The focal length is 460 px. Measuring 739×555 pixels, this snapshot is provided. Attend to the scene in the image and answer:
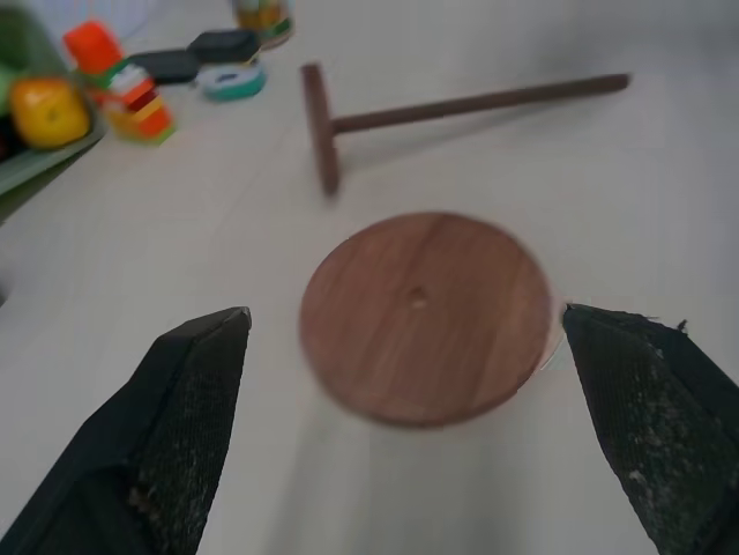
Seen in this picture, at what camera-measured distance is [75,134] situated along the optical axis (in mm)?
473

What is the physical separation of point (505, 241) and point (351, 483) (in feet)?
0.510

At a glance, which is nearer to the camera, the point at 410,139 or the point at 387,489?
the point at 387,489

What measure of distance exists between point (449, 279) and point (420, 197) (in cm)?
8.8

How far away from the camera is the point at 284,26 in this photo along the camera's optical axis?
55.5 centimetres

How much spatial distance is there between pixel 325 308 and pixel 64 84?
1.362 ft

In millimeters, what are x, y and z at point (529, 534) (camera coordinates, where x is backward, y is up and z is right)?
(-174, -99, 62)

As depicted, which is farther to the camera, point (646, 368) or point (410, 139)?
point (410, 139)

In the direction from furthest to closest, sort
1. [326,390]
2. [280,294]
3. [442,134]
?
1. [442,134]
2. [280,294]
3. [326,390]

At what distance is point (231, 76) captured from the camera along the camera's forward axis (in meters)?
0.484

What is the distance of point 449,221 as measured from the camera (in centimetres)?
28.4

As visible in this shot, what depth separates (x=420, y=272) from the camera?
26.3 centimetres

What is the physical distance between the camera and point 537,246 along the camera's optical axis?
0.895ft

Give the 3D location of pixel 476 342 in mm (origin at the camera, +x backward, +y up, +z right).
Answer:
(-228, -32, 53)

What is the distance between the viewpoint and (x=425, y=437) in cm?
21.3

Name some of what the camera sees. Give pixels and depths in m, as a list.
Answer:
- pole (462, 104): 0.357 m

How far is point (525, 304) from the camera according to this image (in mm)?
235

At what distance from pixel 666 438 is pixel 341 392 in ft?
0.567
